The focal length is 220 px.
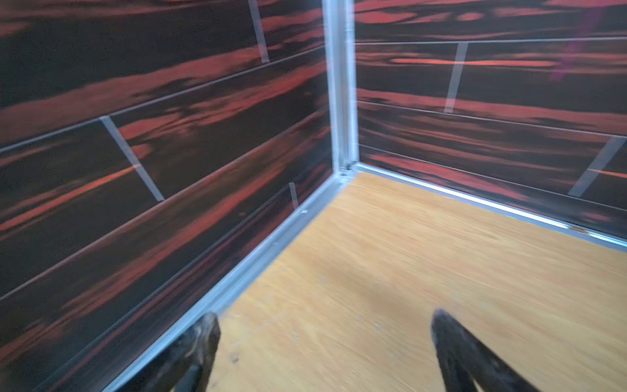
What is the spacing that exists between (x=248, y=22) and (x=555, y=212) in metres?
0.587

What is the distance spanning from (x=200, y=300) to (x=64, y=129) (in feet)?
0.969

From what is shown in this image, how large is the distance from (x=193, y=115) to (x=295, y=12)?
0.761ft

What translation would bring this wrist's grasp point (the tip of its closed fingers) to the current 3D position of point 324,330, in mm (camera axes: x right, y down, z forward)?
(7, 126, 215)

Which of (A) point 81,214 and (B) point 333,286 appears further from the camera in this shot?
(B) point 333,286

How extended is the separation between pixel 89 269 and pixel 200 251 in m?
0.131

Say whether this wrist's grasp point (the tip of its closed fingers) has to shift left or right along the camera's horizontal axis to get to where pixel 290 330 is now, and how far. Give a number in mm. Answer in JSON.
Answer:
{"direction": "left", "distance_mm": 41}

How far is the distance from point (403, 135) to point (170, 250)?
47.7 cm

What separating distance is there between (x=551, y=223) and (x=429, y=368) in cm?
35.4

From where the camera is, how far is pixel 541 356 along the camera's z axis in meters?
0.257

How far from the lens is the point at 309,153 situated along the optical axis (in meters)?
0.506

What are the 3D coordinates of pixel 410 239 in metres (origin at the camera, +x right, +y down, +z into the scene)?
(0.171, 0.073, 0.409)

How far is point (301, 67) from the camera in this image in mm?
405

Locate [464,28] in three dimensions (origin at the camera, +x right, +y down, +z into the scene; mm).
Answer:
(217, -237, 328)

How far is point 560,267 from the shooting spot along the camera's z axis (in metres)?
0.340

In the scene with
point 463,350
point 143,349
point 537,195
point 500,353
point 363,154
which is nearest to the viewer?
point 463,350

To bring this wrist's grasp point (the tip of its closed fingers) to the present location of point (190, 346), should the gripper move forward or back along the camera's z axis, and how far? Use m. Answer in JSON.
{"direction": "back", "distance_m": 0.018}

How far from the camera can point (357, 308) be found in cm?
32.7

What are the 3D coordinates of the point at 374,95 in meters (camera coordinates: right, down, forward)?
(0.118, -0.203, 0.470)

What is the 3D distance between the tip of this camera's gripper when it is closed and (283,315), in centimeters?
26.9

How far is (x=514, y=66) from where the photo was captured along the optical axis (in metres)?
0.319

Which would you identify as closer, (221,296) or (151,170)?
(151,170)

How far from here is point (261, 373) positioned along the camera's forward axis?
0.925 feet

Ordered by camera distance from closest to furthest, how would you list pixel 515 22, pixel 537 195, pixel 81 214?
pixel 81 214 → pixel 515 22 → pixel 537 195

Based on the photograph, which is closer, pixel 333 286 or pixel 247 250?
pixel 333 286

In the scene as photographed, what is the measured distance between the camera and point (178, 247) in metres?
0.330

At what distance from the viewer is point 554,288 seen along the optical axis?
317mm
